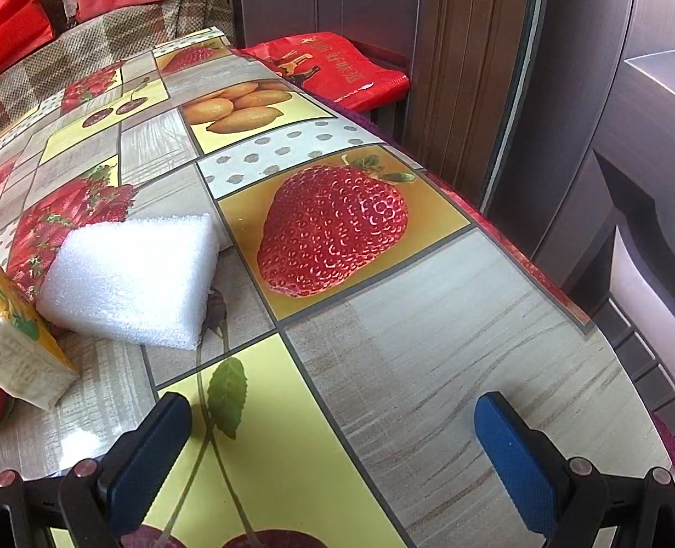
The surface at column 153, row 388 nearer to the lens than the surface at column 590, row 230?
Options: Yes | No
Yes
Would the surface at column 255, row 461 be farther from the viewpoint than the surface at column 468, row 333?
Options: No | Yes
No
Range to the surface at column 266, row 302?
Options: 0.132 m | 0.188 m
0.132 m
Which is closer to where the photo was taken from, the surface at column 220, row 503 or the surface at column 393, row 207?
Options: the surface at column 220, row 503 | the surface at column 393, row 207
the surface at column 220, row 503
Roughly how far is the surface at column 590, row 230 from the surface at column 153, row 388 in the actual scene?
Options: 0.281 m | 0.457 m
0.457 m
